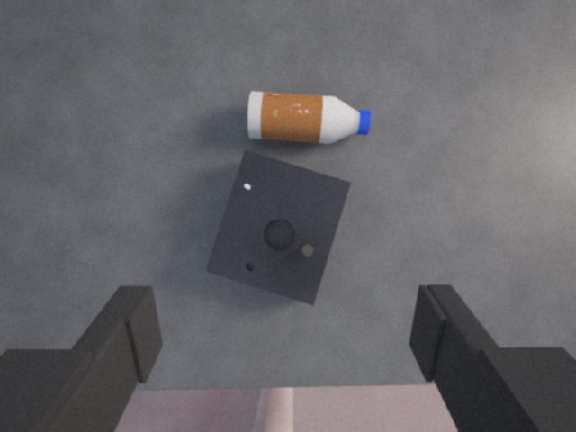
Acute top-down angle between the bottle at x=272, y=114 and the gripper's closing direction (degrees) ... 4
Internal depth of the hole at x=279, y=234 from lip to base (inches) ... 1.0
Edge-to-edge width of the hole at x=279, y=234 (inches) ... 1.4
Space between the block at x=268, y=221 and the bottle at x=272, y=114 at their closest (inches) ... 0.9
